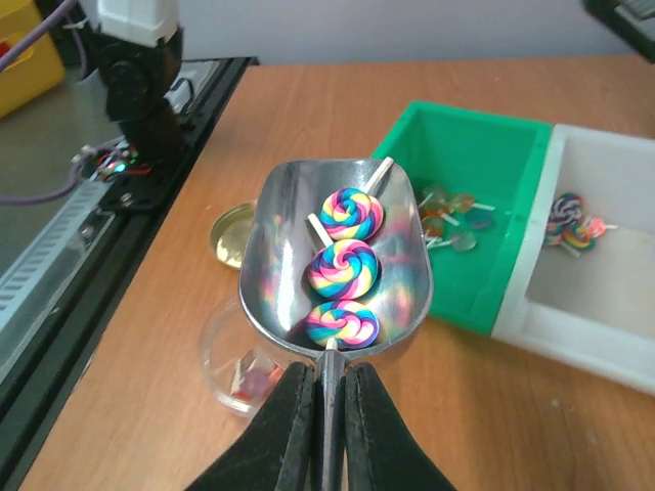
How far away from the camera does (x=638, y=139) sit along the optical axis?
300 mm

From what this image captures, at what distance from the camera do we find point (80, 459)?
0.25 metres

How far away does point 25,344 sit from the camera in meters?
0.31

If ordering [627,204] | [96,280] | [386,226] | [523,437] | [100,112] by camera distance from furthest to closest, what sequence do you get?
[100,112], [96,280], [627,204], [523,437], [386,226]

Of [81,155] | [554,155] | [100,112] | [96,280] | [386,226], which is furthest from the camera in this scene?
[100,112]

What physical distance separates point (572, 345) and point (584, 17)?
0.58 metres

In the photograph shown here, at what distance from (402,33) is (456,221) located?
42.3cm

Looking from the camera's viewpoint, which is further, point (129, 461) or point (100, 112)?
point (100, 112)

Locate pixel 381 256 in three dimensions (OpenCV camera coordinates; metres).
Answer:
(0.018, 0.004, 0.139)

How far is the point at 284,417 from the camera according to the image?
0.06m

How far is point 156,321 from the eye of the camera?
317 millimetres

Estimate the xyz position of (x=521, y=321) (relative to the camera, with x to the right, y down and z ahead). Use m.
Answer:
(0.119, 0.047, 0.245)

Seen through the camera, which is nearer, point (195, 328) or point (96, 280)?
point (195, 328)

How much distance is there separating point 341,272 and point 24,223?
44.0 cm

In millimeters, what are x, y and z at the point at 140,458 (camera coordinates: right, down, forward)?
(-116, 133, 246)

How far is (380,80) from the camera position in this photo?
22.71 inches

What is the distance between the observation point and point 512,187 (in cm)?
35.4

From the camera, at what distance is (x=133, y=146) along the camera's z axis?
1.442 ft

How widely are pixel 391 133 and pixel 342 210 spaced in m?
0.21

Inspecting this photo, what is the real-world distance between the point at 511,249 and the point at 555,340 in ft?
0.20

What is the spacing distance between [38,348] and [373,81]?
1.660ft

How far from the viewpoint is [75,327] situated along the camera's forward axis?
0.32m

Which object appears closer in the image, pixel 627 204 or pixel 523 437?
pixel 523 437
